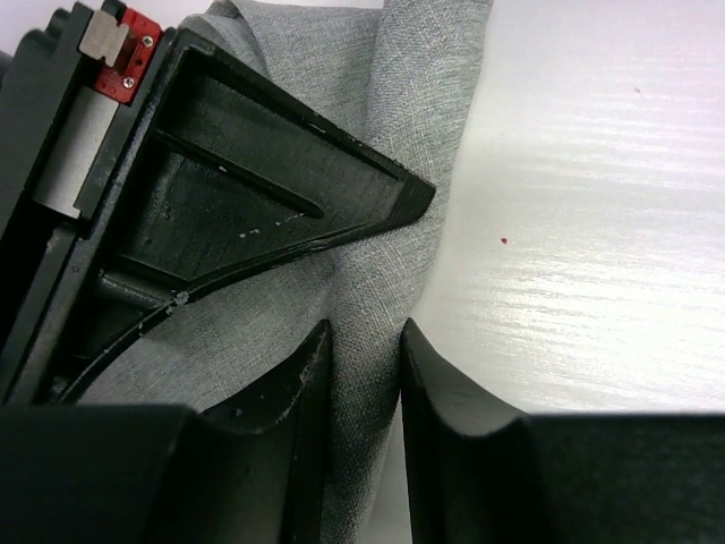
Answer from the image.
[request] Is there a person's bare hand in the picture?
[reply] No, there isn't.
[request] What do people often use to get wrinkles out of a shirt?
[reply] An iron or a steamer.
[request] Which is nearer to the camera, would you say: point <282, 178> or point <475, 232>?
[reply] point <282, 178>
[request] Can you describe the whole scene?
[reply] A piece of grey woven cloth lies folded on a shiny white surface. Two black jaws at the bottom are on either side of a fold, and another black mechanical part with a red piece on it reaches in from the left. There is a tiny red speck on the white surface to the right.
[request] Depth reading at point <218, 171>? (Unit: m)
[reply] 0.127 m
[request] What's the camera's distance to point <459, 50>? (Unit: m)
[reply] 0.162 m
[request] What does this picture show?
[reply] A close-up of folded grey fabric on a white surface, with black gripper parts around and over it.
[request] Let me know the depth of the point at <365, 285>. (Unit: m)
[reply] 0.144 m
